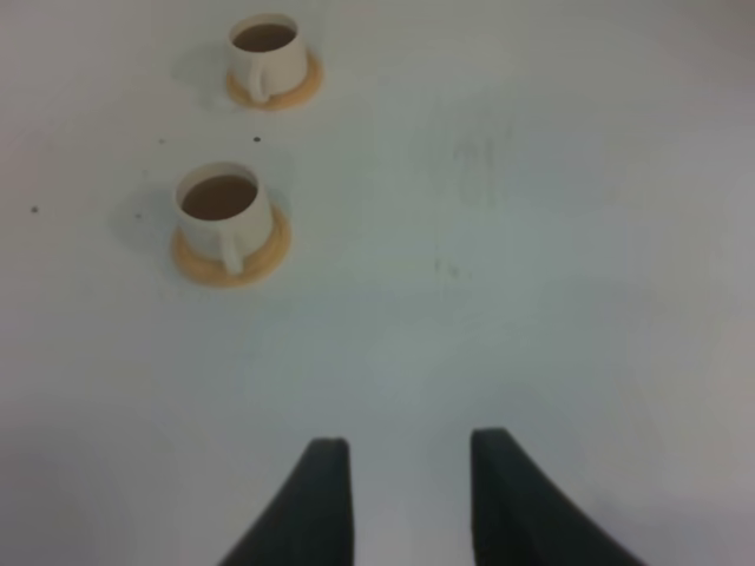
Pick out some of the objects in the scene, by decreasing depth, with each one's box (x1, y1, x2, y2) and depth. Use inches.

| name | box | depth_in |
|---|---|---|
| round wooden coaster | [226, 52, 324, 111] | 23.5 |
| white coffee cup | [226, 14, 308, 103] | 22.4 |
| round wooden coaster | [171, 206, 291, 288] | 19.0 |
| white coffee cup | [173, 163, 274, 275] | 17.9 |

